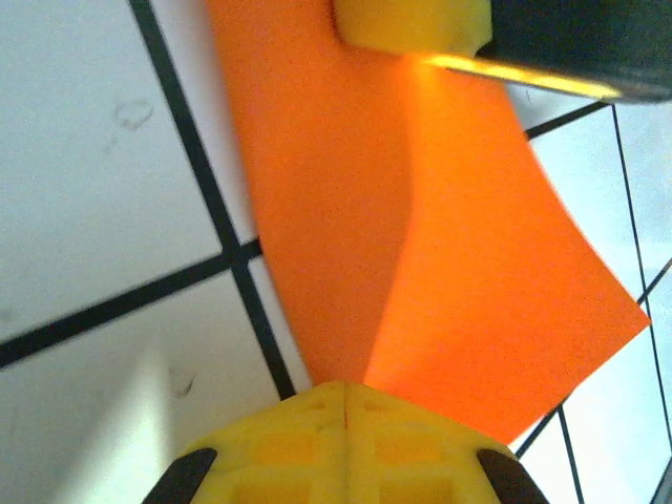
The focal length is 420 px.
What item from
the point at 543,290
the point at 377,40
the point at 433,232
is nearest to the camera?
the point at 377,40

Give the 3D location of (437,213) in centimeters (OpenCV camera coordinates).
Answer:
(2.8, -1.1, 11.5)

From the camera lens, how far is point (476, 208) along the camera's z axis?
0.124 metres

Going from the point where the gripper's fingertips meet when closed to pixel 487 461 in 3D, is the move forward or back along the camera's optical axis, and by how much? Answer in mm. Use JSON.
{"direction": "back", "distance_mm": 33}

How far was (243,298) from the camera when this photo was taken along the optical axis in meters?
0.084

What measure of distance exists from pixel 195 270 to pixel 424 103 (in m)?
0.075

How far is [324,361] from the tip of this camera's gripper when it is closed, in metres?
0.010

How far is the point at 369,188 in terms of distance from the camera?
10.2 cm

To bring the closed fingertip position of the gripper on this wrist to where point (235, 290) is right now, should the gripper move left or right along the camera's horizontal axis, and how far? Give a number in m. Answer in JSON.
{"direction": "left", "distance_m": 0.021}

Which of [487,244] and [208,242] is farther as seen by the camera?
[487,244]

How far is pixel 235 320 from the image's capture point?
8.3cm

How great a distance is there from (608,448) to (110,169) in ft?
0.727

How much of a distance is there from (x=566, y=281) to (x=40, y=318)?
0.151m

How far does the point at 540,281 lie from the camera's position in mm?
139

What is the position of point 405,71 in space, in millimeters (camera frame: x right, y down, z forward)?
(19, -47, 107)

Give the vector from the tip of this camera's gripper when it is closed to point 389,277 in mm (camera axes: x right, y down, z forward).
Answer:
(12, -28, 10)

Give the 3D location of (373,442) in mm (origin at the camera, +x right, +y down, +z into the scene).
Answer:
(6, 31, 67)

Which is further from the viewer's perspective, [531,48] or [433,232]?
[433,232]

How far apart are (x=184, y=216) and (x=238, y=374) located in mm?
33

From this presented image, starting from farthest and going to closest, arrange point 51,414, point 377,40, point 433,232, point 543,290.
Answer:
point 543,290, point 433,232, point 377,40, point 51,414

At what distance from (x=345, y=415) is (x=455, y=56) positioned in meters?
0.069

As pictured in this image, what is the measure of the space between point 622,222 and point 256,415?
19.9 centimetres

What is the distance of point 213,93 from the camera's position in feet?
0.264

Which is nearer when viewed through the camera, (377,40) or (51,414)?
(51,414)

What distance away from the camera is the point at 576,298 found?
0.483 feet

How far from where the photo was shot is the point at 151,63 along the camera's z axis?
74 millimetres

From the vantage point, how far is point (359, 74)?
100mm
